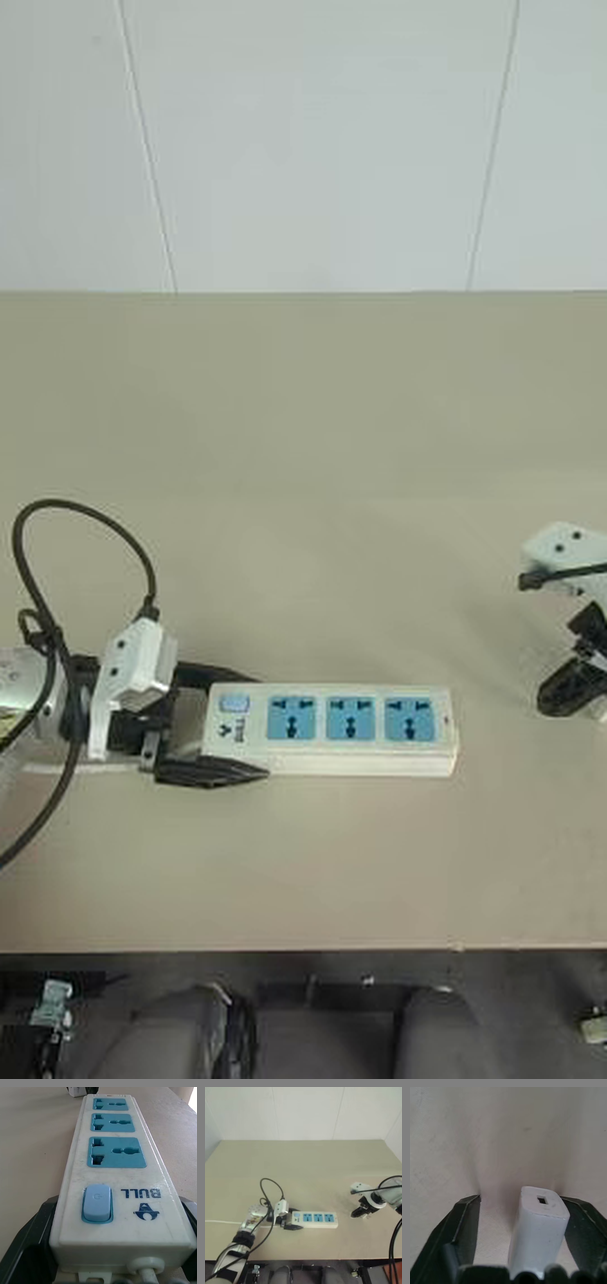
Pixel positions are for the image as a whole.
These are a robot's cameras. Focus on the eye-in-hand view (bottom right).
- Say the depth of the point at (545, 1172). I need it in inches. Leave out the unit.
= 4.0
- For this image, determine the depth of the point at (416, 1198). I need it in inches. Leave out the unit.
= 4.5
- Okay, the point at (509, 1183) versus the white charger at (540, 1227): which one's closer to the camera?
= white charger at (540, 1227)
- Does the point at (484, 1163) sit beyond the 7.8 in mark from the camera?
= no
